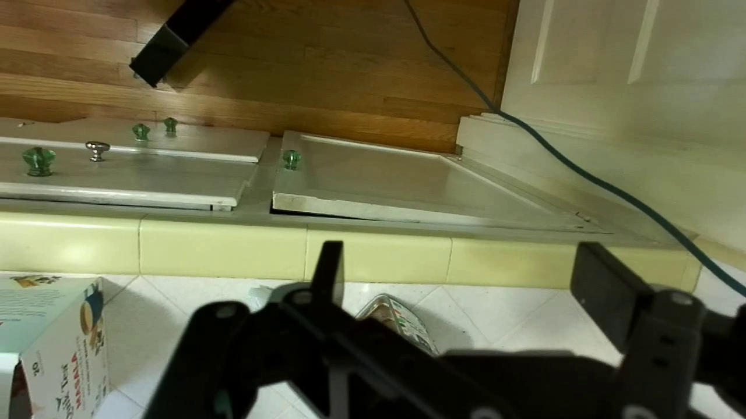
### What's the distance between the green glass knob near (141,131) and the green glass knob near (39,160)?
334 mm

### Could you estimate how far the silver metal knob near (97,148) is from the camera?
631 mm

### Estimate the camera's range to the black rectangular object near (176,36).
1026 mm

